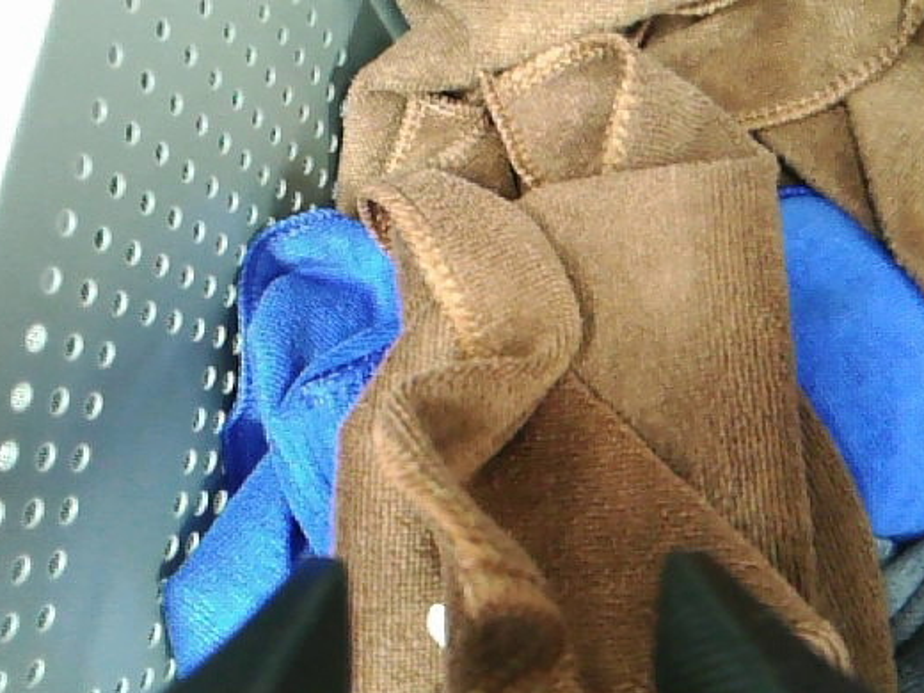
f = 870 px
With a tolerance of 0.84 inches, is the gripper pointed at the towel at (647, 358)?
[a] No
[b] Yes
[a]
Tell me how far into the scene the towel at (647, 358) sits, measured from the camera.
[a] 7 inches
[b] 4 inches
[a]
